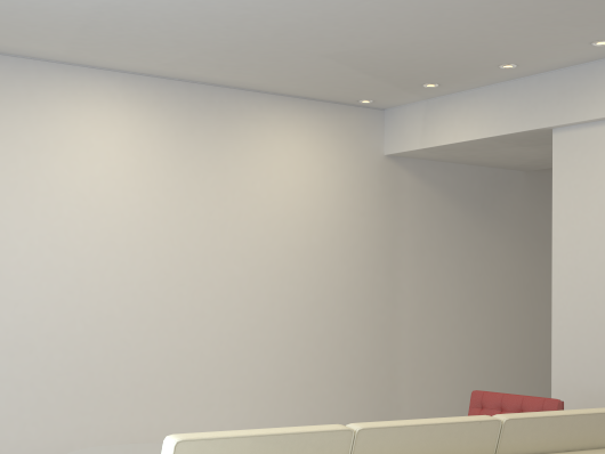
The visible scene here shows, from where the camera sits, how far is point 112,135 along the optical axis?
26.1 ft

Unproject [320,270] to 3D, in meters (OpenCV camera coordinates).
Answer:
(0.15, 0.39, 9.04)

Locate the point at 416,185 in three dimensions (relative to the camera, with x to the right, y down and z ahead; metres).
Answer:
(1.08, -0.40, 9.73)

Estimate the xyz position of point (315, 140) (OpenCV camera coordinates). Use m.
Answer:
(0.11, -0.77, 9.08)

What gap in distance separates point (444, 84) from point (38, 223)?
3.49 metres

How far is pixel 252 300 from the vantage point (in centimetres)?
861

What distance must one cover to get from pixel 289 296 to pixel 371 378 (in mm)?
1189

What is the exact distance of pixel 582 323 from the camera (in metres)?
7.65

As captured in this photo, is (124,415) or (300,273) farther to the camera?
(300,273)

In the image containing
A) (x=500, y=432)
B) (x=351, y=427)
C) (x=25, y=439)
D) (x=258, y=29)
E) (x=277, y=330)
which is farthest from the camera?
(x=277, y=330)

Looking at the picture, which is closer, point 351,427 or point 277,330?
point 351,427

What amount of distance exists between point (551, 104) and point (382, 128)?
200 centimetres

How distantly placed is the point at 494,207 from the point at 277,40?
13.2ft

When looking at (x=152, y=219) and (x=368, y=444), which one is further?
(x=152, y=219)

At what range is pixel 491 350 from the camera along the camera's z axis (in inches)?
402

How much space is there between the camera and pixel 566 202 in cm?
785

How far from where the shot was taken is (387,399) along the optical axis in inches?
370

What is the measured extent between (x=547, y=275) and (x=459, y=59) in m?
3.84

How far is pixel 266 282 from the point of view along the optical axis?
28.5ft

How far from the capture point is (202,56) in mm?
7525

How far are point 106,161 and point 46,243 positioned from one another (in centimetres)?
82

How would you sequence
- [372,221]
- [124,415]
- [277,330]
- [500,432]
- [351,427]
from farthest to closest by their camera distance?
[372,221] > [277,330] > [124,415] > [500,432] > [351,427]

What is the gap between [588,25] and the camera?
665 centimetres
